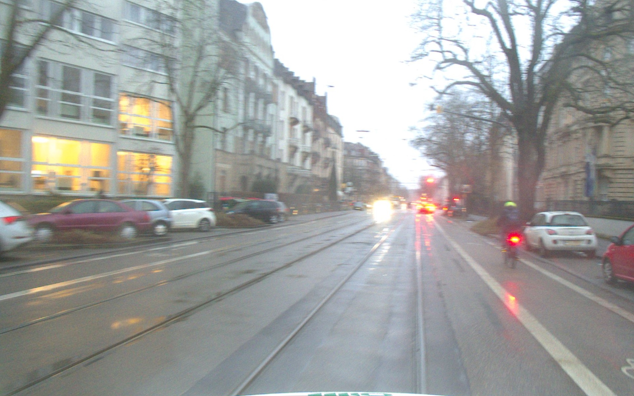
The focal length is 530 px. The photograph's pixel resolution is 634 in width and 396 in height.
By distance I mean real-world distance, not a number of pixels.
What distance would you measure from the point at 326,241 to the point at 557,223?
807cm

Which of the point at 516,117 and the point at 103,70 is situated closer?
the point at 516,117

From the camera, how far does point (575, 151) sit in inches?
2047

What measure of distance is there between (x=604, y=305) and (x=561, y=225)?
954 centimetres

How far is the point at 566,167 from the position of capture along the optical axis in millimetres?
53286

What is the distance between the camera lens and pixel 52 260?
12513mm

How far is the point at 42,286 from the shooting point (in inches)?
346

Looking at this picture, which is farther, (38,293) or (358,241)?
(358,241)

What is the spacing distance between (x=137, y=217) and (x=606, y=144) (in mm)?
39667

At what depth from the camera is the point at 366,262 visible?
536 inches

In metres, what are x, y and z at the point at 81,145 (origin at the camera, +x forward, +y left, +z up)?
(29.06, 12.79, 2.70)

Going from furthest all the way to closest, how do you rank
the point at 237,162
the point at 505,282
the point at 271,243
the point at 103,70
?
1. the point at 237,162
2. the point at 103,70
3. the point at 271,243
4. the point at 505,282

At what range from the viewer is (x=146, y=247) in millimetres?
16268

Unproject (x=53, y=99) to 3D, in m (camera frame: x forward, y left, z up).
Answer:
(27.83, 13.69, 4.86)

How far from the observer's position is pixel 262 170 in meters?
52.6

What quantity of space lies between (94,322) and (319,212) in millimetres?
52750

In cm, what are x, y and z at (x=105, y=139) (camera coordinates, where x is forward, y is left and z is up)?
(3019, 1190, 314)

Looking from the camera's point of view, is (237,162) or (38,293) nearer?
(38,293)

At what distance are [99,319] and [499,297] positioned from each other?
6.23 metres

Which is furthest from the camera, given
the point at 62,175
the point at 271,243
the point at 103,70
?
the point at 62,175

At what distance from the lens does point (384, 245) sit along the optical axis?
62.1 feet

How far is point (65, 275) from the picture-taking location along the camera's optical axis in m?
10.0

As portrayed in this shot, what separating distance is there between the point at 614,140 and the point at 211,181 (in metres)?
33.8
